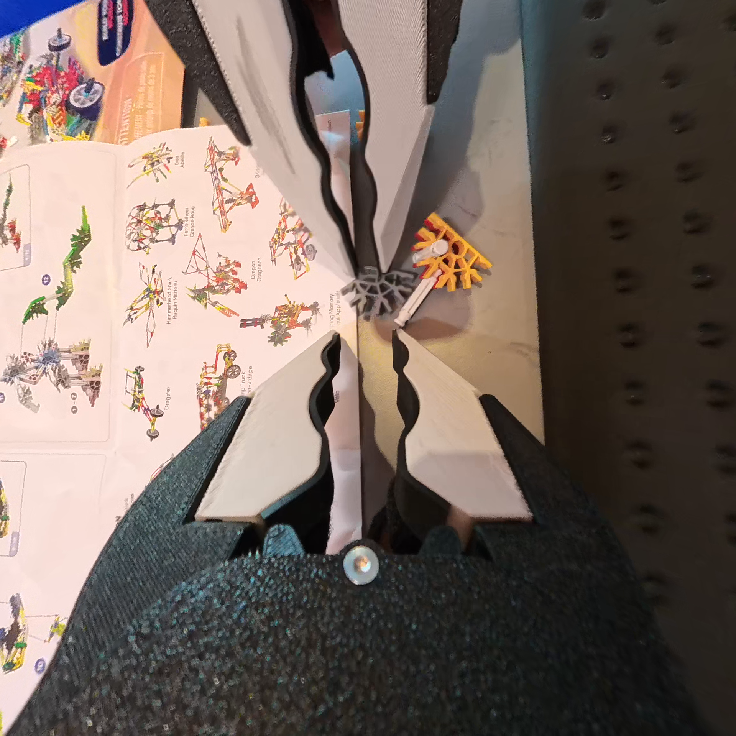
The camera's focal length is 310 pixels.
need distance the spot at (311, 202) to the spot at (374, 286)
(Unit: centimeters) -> 5.1
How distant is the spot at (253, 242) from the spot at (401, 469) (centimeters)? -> 15.8
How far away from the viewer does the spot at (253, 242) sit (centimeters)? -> 17.5
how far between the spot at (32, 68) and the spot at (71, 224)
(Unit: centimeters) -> 18.2
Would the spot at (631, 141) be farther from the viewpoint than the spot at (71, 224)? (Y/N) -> N
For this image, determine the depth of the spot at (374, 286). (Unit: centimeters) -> 15.8
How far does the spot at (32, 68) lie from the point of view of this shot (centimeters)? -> 24.5
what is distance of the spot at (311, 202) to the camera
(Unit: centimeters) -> 12.2
